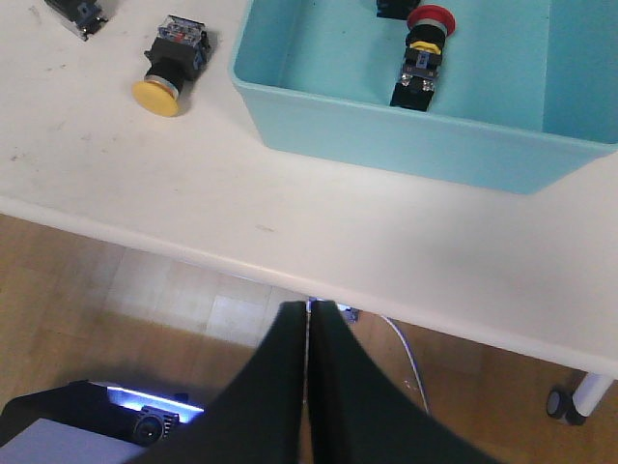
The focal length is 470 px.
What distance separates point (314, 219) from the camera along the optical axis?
37.4cm

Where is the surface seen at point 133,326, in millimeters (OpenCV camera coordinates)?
(-394, 241, 1093)

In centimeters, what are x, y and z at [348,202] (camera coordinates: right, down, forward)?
(3.4, -1.4, 37.8)

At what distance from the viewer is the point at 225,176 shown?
38.7 centimetres

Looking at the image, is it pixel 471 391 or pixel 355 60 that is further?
pixel 471 391

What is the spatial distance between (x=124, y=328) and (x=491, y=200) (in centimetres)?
94.6

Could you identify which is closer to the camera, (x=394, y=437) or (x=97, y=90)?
(x=394, y=437)

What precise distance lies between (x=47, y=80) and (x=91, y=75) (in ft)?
0.12

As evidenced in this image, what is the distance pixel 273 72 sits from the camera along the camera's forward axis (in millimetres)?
381

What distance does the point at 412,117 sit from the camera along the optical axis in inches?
11.09

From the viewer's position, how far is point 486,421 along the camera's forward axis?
122.2 centimetres

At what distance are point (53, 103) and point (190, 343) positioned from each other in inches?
31.29

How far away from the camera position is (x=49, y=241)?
1154 millimetres

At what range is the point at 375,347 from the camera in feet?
4.19

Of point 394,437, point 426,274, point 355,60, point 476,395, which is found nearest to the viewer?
point 394,437

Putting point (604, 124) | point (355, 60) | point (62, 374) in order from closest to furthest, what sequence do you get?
point (604, 124) → point (355, 60) → point (62, 374)

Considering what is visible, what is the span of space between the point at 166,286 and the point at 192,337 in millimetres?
135

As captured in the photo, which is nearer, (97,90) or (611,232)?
(611,232)

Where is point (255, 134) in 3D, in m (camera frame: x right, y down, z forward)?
(-0.042, -0.072, 0.397)

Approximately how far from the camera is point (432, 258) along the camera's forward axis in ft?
1.19

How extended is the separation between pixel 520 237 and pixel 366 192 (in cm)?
12.1

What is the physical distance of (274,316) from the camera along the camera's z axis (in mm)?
1137

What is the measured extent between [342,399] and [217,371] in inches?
43.08
